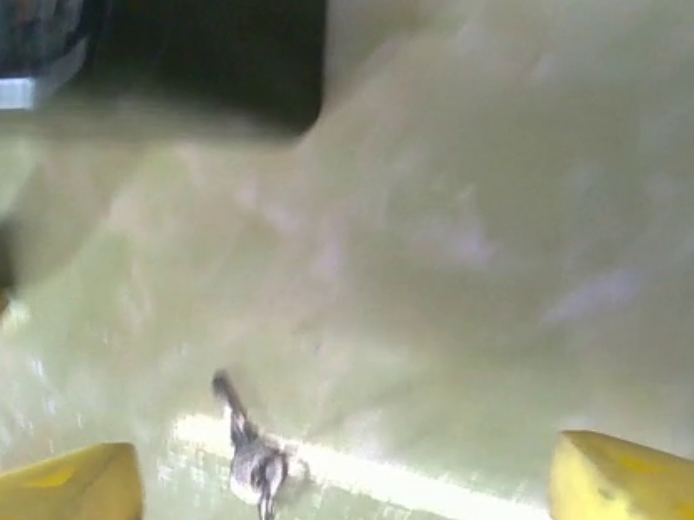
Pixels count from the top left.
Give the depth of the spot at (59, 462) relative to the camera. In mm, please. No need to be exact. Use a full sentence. Looking through the camera, the spot at (59, 462) is about 86mm away.
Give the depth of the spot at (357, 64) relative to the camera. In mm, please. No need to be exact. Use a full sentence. Looking through the camera, the spot at (357, 64) is about 164mm away.
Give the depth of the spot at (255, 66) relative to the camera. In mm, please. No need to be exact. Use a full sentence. Looking through the camera, the spot at (255, 66) is about 134mm away.
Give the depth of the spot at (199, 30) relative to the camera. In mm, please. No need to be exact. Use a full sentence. Looking through the camera, the spot at (199, 30) is about 112mm away.
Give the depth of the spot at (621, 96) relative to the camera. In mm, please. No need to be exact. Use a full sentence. Looking through the camera, the spot at (621, 96) is about 143mm away.
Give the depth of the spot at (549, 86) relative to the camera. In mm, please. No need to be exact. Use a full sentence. Looking through the camera, the spot at (549, 86) is about 148mm away.
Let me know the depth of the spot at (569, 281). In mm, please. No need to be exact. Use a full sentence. Measured from the camera, the spot at (569, 281) is 149mm away.
